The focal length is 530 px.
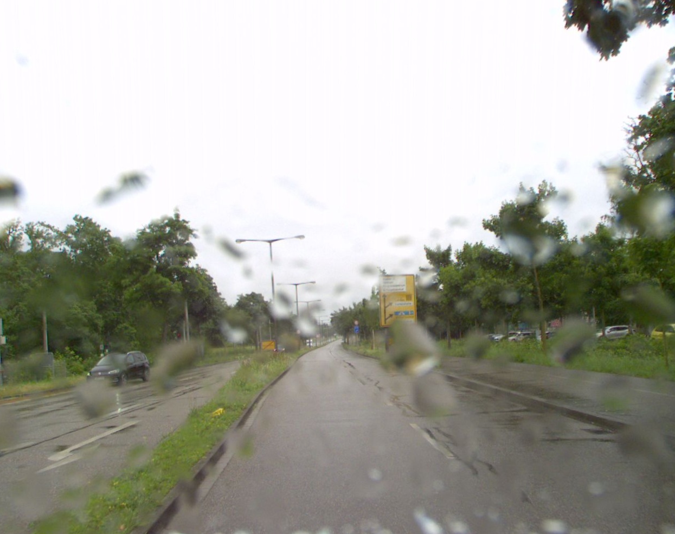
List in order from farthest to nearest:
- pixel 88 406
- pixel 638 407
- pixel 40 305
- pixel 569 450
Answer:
pixel 40 305
pixel 88 406
pixel 638 407
pixel 569 450

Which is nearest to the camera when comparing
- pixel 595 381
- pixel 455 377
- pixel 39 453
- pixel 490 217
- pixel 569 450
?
pixel 569 450

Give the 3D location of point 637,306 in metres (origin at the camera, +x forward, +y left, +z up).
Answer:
(59.54, -32.86, -4.59)

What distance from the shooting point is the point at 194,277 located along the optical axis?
1656 inches

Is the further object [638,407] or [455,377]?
[455,377]

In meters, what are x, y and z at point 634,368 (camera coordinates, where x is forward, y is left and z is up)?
(15.54, -8.61, -2.99)

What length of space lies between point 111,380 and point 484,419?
68.3 ft

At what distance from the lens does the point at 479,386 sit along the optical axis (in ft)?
50.1

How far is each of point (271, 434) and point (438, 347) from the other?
129 feet

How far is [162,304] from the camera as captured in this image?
41.4m

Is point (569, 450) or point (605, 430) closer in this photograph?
point (569, 450)

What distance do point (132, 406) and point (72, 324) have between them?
49153 millimetres

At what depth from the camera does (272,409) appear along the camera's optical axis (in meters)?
11.4

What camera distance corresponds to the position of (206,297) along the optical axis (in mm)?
52448

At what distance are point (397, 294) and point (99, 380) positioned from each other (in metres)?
25.7

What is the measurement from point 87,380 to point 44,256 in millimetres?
42604

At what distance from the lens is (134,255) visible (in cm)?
4194

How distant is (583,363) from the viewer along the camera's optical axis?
18860 millimetres

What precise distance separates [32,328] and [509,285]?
172 feet

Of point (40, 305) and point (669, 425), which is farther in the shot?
point (40, 305)

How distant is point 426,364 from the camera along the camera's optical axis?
81.5ft

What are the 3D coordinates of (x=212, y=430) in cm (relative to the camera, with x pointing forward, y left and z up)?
(757, 190, -242)

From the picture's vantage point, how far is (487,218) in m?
25.5
